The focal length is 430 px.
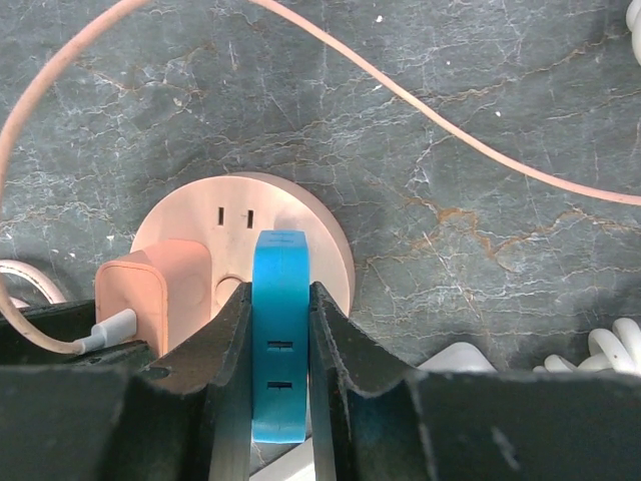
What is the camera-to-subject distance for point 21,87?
21.0 cm

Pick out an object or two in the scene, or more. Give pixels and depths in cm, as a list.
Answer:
- blue plug (278,261): 12.4 cm

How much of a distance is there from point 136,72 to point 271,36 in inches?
2.68

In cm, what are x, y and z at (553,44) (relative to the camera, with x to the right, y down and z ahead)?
(9.1, -7.7, 17.7)

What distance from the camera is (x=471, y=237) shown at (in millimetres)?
195

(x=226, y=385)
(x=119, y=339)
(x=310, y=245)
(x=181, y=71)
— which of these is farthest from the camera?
(x=181, y=71)

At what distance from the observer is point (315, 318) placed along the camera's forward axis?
0.109 meters

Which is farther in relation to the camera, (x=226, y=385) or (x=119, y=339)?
(x=119, y=339)

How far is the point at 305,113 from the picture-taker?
0.636ft

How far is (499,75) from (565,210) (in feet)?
0.205

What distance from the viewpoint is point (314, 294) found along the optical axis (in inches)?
5.11

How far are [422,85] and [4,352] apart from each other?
18.1cm

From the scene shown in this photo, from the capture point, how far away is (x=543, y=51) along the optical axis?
0.178 meters

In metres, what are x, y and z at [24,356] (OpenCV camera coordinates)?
(-0.093, 0.036, 0.128)

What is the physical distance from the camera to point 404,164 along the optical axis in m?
0.193

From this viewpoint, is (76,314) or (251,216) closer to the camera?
(76,314)

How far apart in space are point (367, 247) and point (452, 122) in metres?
0.064

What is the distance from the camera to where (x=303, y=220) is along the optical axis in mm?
174
